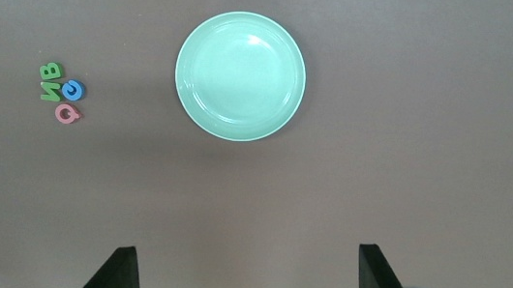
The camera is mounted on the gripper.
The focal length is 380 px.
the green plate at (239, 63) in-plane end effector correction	left by 38 millimeters, up by 92 millimeters
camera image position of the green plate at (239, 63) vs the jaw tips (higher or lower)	higher
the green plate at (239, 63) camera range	588 millimeters
